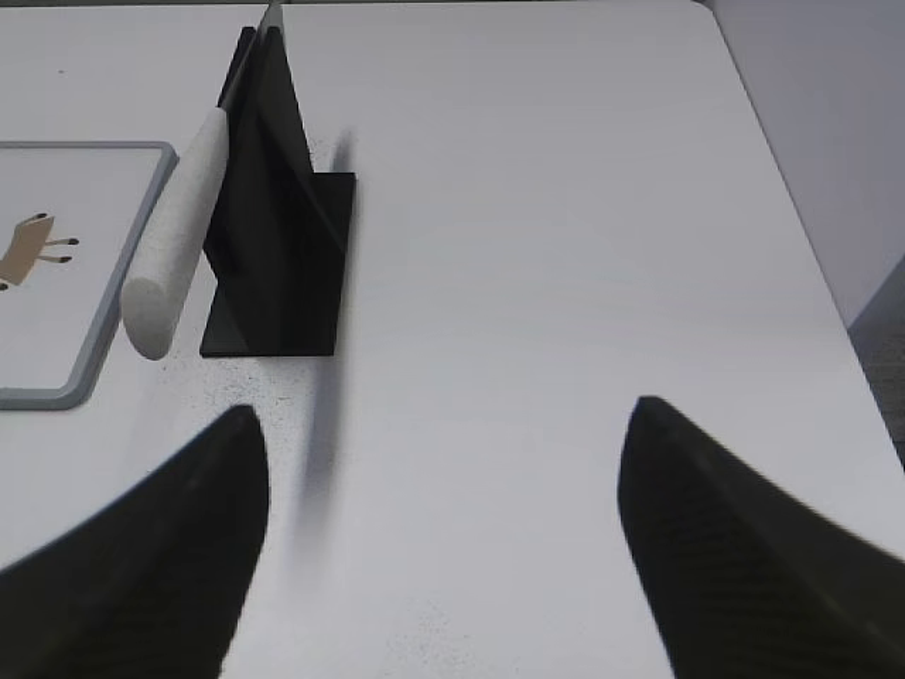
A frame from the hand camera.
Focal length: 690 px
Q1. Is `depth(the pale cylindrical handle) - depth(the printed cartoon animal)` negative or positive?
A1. Negative.

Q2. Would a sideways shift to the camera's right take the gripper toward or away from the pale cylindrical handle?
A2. Away from.

